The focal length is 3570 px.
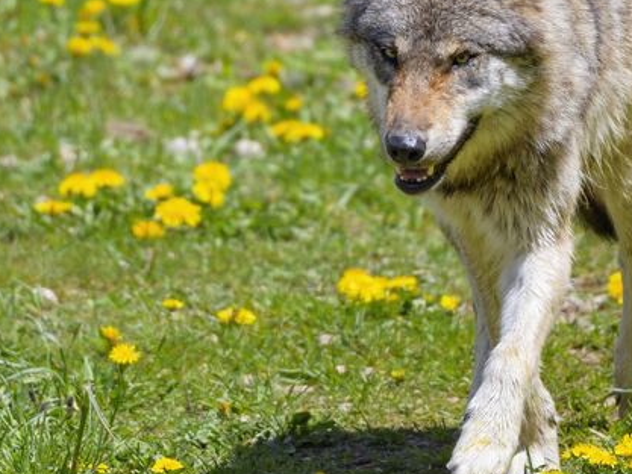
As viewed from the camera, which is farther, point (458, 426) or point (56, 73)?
point (56, 73)

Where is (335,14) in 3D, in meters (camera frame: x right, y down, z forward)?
(0.11, -1.27, 20.30)

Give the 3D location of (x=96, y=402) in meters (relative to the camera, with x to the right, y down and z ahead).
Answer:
(-0.76, 0.57, 12.33)

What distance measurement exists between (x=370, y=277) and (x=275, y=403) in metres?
1.52

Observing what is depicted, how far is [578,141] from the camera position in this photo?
38.8ft

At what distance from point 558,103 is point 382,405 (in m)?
2.06

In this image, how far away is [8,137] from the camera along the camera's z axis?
57.4 feet

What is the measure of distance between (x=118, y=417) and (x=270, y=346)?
136 cm

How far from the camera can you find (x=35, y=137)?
17.6 metres

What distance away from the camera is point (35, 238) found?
15888 mm

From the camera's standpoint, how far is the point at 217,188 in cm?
1609

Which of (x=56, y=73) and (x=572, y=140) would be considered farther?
(x=56, y=73)

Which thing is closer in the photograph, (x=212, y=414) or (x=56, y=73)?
(x=212, y=414)

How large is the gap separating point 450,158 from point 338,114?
7229 millimetres

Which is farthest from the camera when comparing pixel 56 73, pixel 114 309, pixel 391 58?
pixel 56 73

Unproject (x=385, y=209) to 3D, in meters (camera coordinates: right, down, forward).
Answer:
(0.32, -0.13, 16.56)

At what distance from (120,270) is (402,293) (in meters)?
1.39

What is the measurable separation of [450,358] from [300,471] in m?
1.84

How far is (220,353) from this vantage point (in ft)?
45.2

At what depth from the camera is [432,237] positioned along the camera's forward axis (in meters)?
16.2

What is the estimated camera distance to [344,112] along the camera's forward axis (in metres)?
18.3

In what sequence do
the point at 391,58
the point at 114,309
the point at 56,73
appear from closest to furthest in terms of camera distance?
the point at 391,58, the point at 114,309, the point at 56,73

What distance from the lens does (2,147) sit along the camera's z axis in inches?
684
